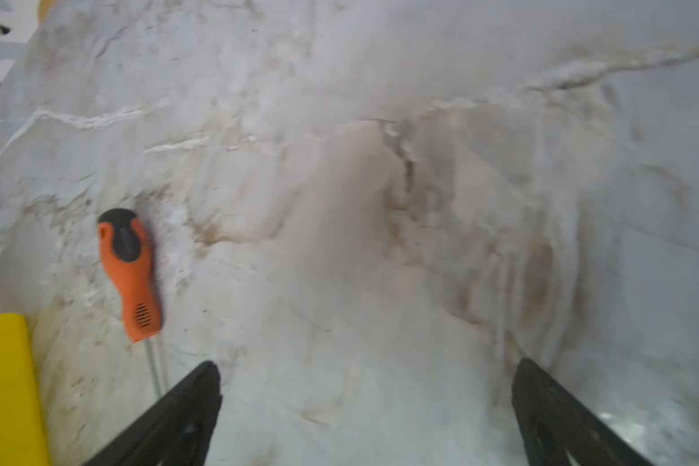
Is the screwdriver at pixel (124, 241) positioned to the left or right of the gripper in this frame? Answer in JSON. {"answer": "left"}
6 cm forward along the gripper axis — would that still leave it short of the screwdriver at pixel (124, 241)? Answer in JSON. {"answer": true}
